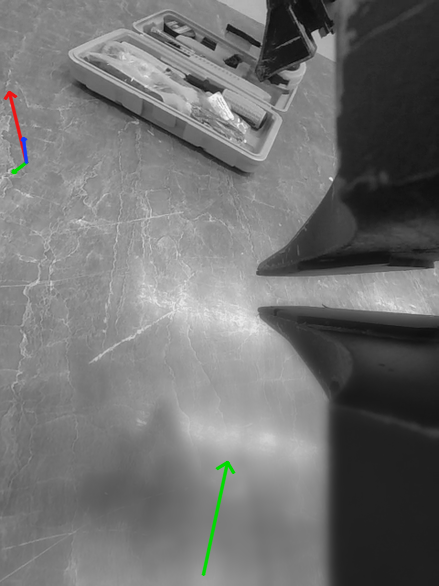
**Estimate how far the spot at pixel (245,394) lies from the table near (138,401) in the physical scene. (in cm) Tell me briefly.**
About 6.4 centimeters, straight-line.

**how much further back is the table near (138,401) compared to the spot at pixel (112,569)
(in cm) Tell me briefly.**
Depth difference is 4.3 centimeters.

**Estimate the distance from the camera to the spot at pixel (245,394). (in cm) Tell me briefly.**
21.3 centimeters.

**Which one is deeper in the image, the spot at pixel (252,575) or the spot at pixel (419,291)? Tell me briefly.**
the spot at pixel (419,291)

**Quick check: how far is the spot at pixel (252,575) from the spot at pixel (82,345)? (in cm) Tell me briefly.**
I get 13.7 centimeters.

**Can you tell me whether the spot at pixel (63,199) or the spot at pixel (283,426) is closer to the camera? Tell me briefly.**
Going with the spot at pixel (283,426).

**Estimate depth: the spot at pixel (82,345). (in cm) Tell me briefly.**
Its depth is about 19.3 centimeters.

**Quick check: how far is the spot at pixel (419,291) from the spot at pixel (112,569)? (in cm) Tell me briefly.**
Roughly 33.3 centimeters.

